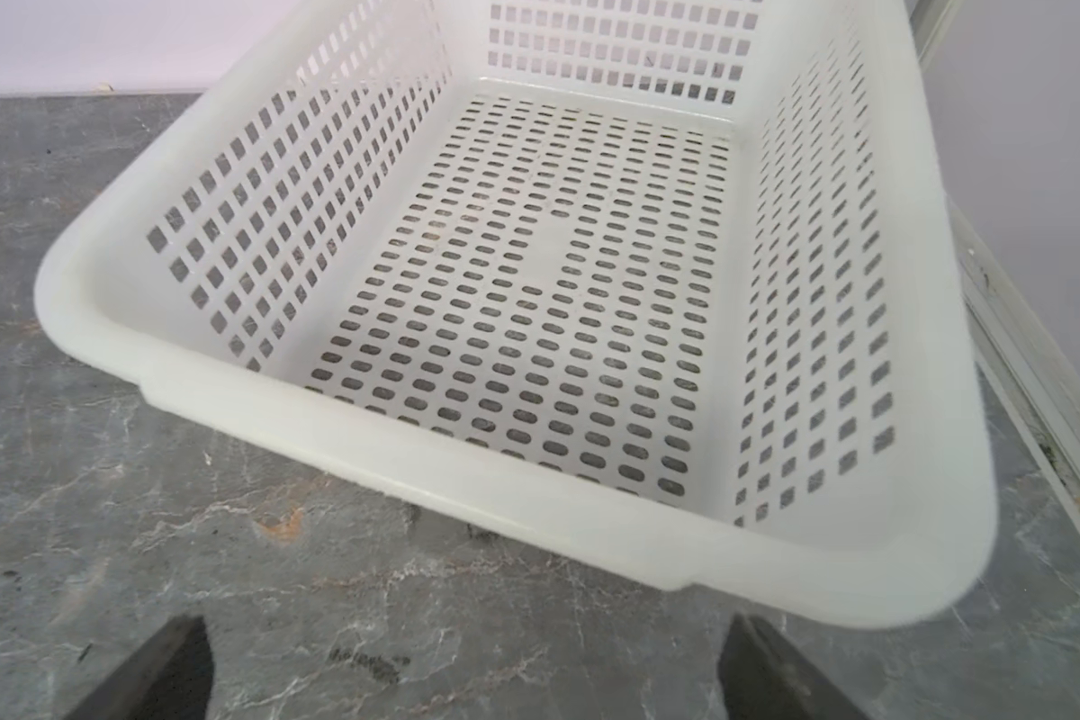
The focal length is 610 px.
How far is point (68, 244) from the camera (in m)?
0.193
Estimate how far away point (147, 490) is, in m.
0.256
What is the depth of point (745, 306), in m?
0.283
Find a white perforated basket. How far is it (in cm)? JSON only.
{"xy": [433, 458], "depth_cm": 14.6}
